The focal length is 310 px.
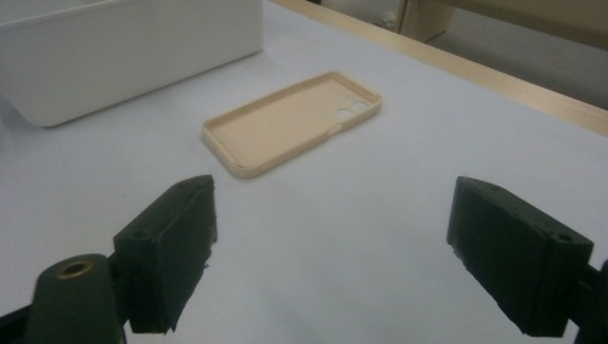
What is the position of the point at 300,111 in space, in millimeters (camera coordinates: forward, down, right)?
(312, -61, -3)

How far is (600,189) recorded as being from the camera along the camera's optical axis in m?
0.246

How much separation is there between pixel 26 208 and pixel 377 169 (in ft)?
0.888

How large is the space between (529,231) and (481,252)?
1.8 cm

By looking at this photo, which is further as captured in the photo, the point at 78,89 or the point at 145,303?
the point at 78,89

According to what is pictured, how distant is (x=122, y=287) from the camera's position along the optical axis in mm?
63

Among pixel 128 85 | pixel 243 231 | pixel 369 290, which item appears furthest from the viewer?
pixel 128 85

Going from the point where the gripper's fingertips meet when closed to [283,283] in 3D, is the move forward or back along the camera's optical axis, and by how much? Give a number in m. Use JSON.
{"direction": "forward", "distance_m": 0.080}

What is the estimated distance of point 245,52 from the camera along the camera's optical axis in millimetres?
380

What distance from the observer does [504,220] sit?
7.5 centimetres

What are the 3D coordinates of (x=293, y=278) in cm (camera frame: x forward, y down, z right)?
(19.5, 6.7, -0.6)

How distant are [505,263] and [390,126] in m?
0.236

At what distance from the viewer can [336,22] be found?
1.731ft

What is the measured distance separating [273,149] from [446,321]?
0.179 m

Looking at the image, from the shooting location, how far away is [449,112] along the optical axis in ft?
1.035

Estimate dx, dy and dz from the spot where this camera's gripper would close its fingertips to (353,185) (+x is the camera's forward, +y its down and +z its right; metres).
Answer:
(0.135, 0.004, 0.031)

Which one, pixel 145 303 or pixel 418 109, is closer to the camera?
pixel 145 303

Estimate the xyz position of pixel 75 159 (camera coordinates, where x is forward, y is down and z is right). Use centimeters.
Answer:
(26.5, -1.0, -19.5)

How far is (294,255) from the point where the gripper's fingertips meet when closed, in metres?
0.106

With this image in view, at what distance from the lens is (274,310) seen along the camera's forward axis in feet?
0.595

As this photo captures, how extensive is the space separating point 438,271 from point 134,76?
320mm

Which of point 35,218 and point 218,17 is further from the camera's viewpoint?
point 218,17

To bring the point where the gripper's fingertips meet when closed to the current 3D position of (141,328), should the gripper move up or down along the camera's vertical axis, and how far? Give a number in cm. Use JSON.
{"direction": "down", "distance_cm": 2.8}

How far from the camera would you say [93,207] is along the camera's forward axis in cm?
23.1

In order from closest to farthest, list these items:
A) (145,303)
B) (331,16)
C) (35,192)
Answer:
(145,303) → (35,192) → (331,16)

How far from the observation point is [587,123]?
340 millimetres

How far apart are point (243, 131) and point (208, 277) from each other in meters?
0.141
